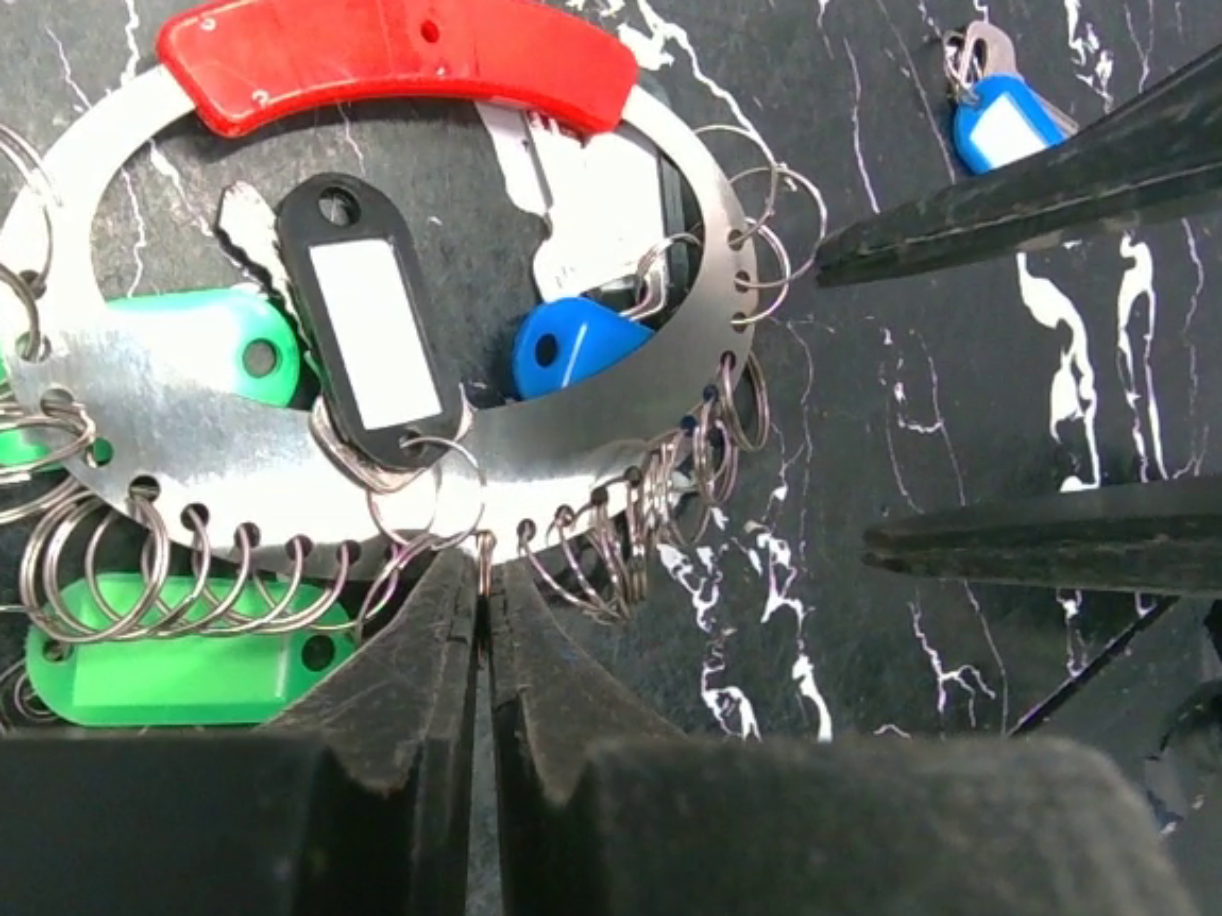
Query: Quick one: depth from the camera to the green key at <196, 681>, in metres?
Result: 0.13 metres
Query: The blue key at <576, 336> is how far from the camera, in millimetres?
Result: 158 millimetres
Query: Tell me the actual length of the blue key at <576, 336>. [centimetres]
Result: 2 centimetres
